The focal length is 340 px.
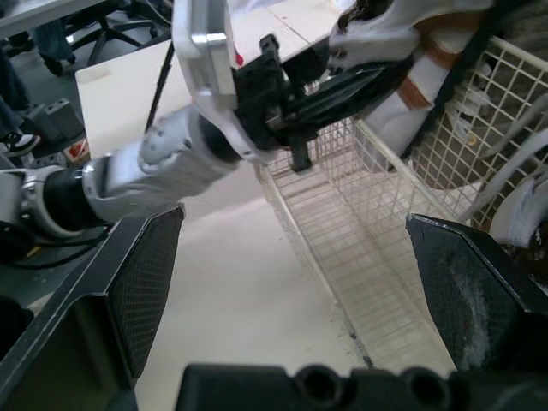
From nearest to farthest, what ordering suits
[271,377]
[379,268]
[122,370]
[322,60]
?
[271,377], [122,370], [322,60], [379,268]

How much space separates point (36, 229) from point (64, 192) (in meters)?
0.04

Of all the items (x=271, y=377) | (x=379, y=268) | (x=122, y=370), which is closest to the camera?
(x=271, y=377)

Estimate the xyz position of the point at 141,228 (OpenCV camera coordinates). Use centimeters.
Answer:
(-3.0, 0.5, 7.4)

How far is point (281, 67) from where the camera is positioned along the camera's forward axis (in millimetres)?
191

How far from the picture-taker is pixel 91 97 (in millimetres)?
572

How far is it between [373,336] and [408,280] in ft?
0.18

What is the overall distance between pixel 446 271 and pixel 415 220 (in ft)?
0.08

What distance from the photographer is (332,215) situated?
12.77 inches

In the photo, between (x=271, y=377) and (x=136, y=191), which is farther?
(x=136, y=191)

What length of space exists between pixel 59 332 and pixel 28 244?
26.7 cm

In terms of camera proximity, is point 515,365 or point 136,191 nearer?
point 515,365

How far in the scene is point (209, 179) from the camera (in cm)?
24.9

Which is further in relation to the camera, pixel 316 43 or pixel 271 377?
pixel 316 43

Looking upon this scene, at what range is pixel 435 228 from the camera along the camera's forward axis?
88mm

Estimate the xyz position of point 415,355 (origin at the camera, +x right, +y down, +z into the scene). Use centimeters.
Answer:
(10.1, 10.7, 23.4)

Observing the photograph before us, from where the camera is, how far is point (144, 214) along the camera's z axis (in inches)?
3.27

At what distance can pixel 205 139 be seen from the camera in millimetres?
222

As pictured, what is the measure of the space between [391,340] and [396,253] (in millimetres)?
73

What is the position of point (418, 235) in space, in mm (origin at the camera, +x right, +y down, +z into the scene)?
(42, 9, 97)

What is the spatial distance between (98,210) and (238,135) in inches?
5.42

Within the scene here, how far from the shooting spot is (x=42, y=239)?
26.9 centimetres

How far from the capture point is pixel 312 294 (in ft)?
0.92
